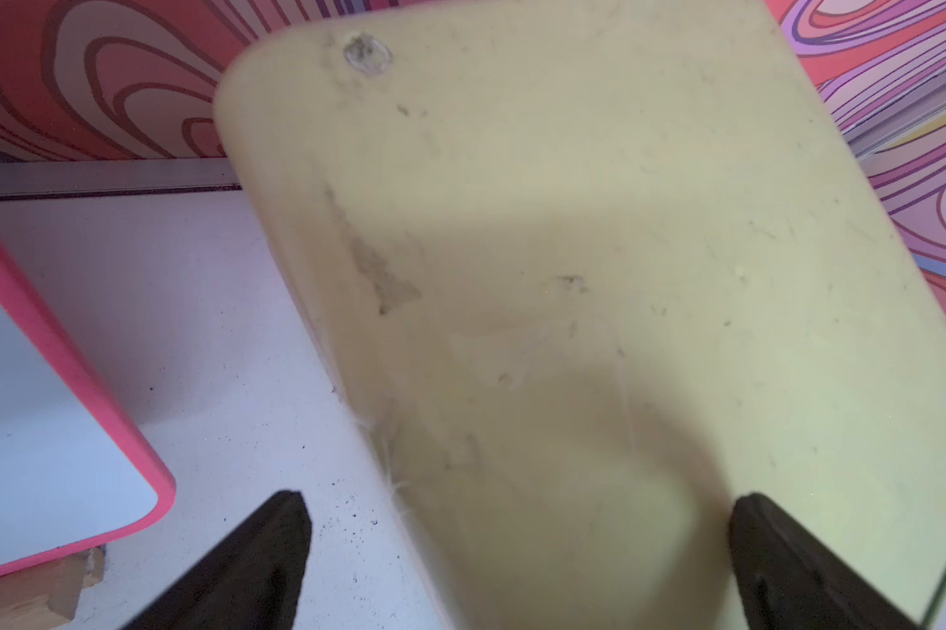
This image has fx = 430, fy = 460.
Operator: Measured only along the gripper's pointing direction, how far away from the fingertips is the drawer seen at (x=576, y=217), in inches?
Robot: 1.5
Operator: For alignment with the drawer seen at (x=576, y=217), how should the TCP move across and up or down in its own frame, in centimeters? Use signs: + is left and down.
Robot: [-1.2, -5.2]
